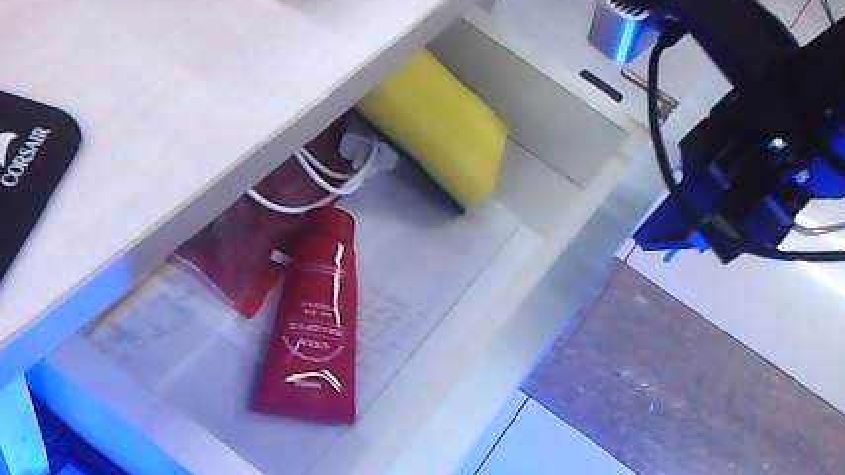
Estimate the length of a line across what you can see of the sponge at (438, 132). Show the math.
Physical size ≈ 5.5 cm
Endpoints: (415, 159), (474, 94)
Size in the image = √((474 - 415)² + (159 - 94)²) = 88 px
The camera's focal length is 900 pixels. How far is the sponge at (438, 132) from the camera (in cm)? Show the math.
Depth = focal length · physical size / size in the image = 900 · 5.5 / 88 = 56.2 cm
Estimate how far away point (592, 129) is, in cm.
59.5
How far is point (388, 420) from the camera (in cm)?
48.7
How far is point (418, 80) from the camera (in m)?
0.54
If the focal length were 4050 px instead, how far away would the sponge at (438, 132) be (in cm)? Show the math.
Depth = focal length · physical size / size in the image = 4050 · 5.5 / 88 = 253.1 cm
